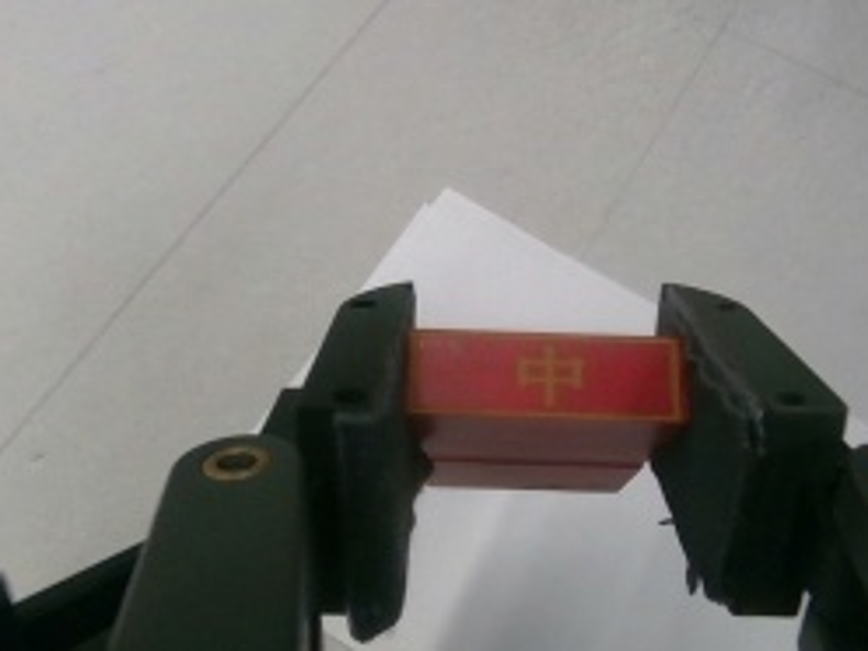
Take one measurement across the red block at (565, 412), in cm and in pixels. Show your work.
Real span ≈ 3.2 cm
Endpoints: (412, 407), (688, 416)
Span in the image = √((688 − 412)² + (416 − 407)²) = 276 px
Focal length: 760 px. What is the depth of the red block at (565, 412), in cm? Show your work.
Distance from the camera = focal length × real span / span in the image = 760 × 3.2 / 276 = 8.8 cm
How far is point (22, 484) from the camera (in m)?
0.171
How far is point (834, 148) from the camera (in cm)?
21.7
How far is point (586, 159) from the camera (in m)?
0.210
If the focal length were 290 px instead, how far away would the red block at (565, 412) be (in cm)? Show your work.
Distance from the camera = focal length × real span / span in the image = 290 × 3.2 / 276 = 3.4 cm
